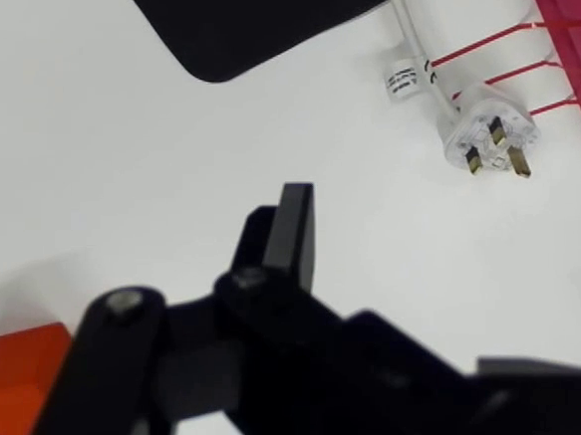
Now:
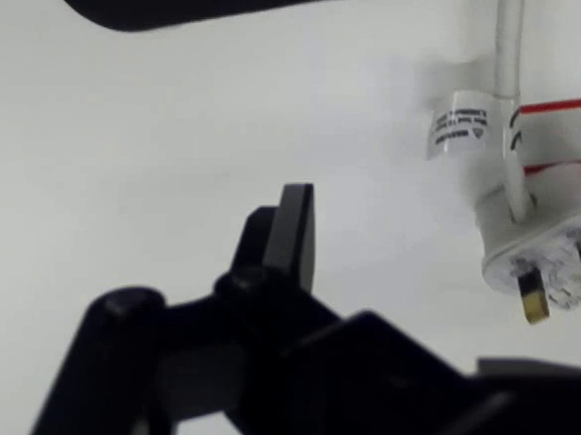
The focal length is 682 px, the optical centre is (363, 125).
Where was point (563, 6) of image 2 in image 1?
[432, 1]
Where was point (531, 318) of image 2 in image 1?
[473, 171]
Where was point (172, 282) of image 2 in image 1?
hidden
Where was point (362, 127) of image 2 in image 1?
[355, 97]
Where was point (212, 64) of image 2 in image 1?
[268, 85]
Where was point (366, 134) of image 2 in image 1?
[359, 101]
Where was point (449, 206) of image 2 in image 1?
[422, 131]
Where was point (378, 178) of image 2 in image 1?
[375, 125]
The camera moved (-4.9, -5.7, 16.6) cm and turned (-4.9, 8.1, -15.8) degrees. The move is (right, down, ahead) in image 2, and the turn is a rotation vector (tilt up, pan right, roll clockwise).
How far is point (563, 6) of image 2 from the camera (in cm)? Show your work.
Match in image 1: (432, 1)
Lens distortion: small
Corrected for the turn = (432, 1) rotated by (4.9, -8.1, 15.8) degrees = (376, -48)
Disparity in x = 376 - 563 = -187 px
Pixels from centre = 376 - 363 = 13 px
Depth = (focal length * move right - pixels from centre * move ahead) / disparity = (682 * (-4.9) - 13 * 16.6) / (-187) = (-3341.8 - 215.8) / (-187) = -3557.6 / (-187) = 19.0 cm
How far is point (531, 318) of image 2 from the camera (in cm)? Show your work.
Match in image 1: (473, 171)
Lens distortion: small
Corrected for the turn = (473, 171) rotated by (4.9, -8.1, 15.8) degrees = (368, 128)
Disparity in y = 128 - 318 = -190 px
Pixels from centre = 128 - 125 = 3 px
Depth = (focal length * move down - pixels from centre * move ahead) / disparity = (682 * (-5.7) - 3 * 16.6) / (-190) = (-3887.4 - 49.8) / (-190) = -3937.2 / (-190) = 20.7 cm
